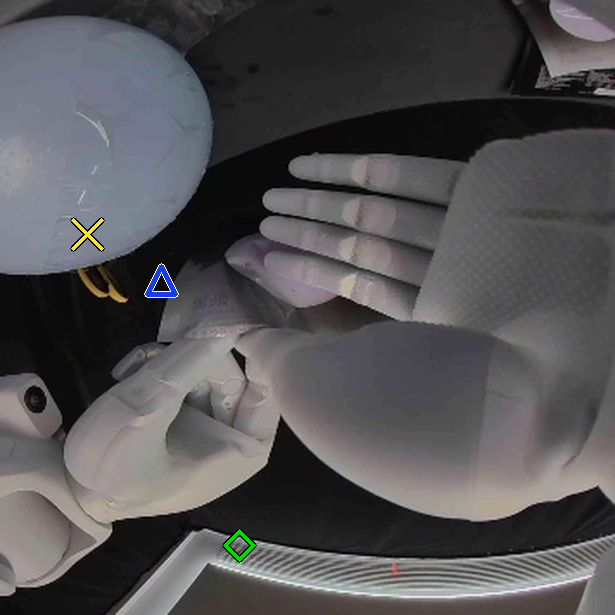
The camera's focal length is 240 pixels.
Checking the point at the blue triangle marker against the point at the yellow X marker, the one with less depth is the point at the yellow X marker.
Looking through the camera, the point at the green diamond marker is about 983 mm away.
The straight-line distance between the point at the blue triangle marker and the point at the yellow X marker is 654 mm.
